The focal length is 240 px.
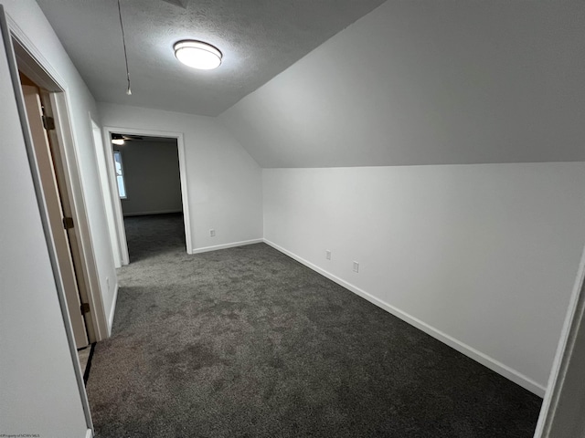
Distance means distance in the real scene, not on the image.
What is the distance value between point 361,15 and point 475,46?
60cm

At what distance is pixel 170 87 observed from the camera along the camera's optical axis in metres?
2.50

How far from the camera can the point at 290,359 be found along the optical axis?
184 centimetres

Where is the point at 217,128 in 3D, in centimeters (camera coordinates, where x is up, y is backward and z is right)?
(150, -392, -125)

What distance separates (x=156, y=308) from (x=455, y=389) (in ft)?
8.73

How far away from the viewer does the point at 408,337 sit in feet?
6.85

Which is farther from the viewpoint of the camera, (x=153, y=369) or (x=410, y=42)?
(x=153, y=369)

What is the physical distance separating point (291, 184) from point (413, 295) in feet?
7.61

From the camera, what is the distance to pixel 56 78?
144 centimetres

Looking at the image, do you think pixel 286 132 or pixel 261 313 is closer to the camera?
pixel 261 313

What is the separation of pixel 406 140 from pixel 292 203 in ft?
6.98

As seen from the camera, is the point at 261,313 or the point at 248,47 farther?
the point at 261,313

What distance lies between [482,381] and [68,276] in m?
3.08

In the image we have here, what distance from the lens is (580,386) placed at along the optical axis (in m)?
0.42

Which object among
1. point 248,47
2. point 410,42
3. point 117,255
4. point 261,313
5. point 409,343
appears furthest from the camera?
point 117,255

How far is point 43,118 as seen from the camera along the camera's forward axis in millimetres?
1552

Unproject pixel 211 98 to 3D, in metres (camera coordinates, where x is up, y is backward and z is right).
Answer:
(1.45, -2.85, -0.97)

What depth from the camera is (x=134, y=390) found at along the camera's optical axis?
156cm

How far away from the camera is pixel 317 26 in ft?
4.72

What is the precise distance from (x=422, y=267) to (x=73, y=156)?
2908mm

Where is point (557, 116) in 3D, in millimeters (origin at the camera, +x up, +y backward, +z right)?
(520, -1200, 1338)

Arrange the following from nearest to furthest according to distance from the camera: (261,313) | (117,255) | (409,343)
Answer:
(409,343), (261,313), (117,255)

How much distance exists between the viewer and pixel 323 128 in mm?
2434
